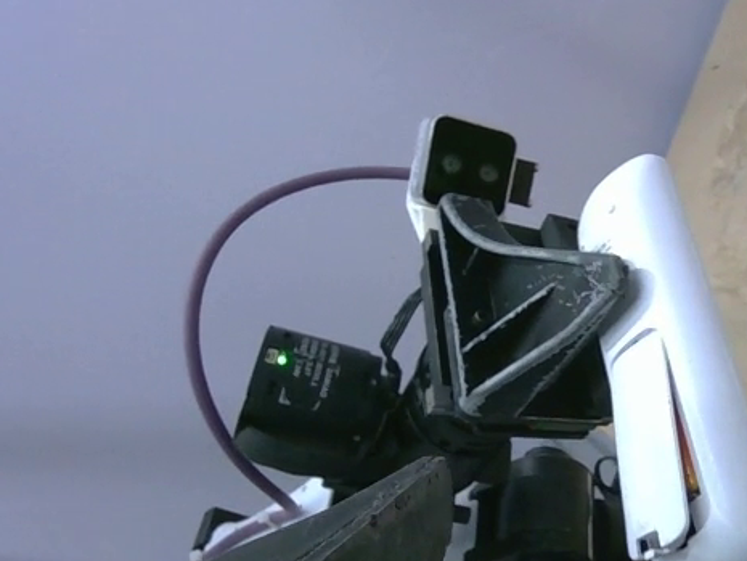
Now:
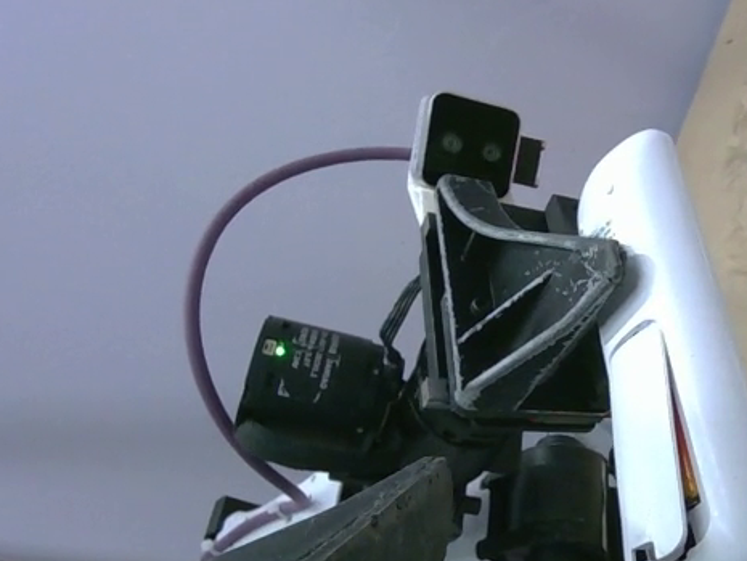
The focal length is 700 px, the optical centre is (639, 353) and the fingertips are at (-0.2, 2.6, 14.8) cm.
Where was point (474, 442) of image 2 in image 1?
[469, 451]
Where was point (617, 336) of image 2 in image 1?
[619, 345]
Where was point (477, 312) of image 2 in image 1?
[480, 323]
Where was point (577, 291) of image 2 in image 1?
[581, 303]
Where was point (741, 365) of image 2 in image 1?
[736, 371]
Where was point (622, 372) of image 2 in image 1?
[624, 377]
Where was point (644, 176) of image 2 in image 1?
[644, 196]
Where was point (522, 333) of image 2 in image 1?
[525, 343]
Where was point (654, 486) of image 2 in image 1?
[657, 480]
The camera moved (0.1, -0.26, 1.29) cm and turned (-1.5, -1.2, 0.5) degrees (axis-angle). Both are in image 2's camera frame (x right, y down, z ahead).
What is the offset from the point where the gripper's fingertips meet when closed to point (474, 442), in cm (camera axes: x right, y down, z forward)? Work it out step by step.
Same point in image 1: (469, 451)
Lens distortion: small, but there's too little parallax to triangulate reliably
Depth ~ 31.0 cm
Right of the camera = (x - centre x) * depth / focal length = (474 - 639) * 31.0 / 700 = -7.3 cm
Down from the camera = (y - centre y) * depth / focal length = (442 - 353) * 31.0 / 700 = 3.9 cm
Offset = (right, down, depth) - fingertips = (-7.3, 3.9, 31.0) - (-0.2, 2.6, 14.8) = (-7.1, 1.3, 16.2) cm
Would the fingertips close on that exact spot? no
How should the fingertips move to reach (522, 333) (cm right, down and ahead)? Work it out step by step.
Same point in image 1: (525, 343)
Lens distortion: too large to triangulate
Depth ~ 23.2 cm
Right of the camera = (x - centre x) * depth / focal length = (522 - 639) * 23.2 / 700 = -3.9 cm
Down from the camera = (y - centre y) * depth / focal length = (333 - 353) * 23.2 / 700 = -0.7 cm
Offset = (right, down, depth) - fingertips = (-3.9, -0.7, 23.2) - (-0.2, 2.6, 14.8) = (-3.7, -3.3, 8.4) cm
Would the fingertips close on that exact spot? no
